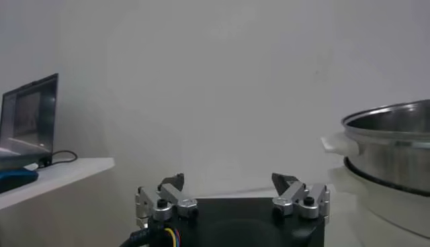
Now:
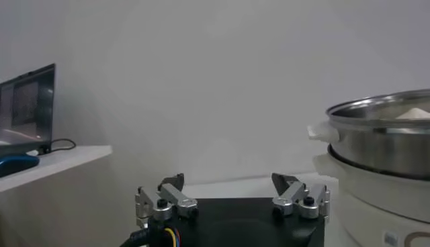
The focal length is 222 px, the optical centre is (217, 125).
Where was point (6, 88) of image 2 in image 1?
[9, 98]
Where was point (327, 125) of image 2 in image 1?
[344, 136]
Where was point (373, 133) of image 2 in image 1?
[397, 147]
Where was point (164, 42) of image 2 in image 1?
[168, 51]
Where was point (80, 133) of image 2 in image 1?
[82, 143]
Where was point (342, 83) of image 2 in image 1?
[353, 91]
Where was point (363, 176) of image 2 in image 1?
[387, 194]
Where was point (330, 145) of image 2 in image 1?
[346, 158]
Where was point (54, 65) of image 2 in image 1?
[56, 75]
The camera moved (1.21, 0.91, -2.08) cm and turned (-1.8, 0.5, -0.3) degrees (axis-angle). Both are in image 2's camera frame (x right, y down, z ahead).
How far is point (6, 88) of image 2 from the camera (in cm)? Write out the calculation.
In image 1: (9, 98)
Lens distortion: small
With the camera's turn undone = (9, 98) rotated by (1.8, -0.5, 0.3) degrees = (5, 90)
Parallax in y = 90 − 88 = 2 px, too small to triangulate
Depth by eye ≈ 84.3 cm
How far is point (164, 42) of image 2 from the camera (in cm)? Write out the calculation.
In image 1: (168, 51)
Lens distortion: small
With the camera's turn undone = (168, 51) rotated by (1.8, -0.5, 0.3) degrees = (166, 43)
Parallax in x = 166 − 164 = 2 px, too small to triangulate
Depth by eye ≈ 71.3 cm
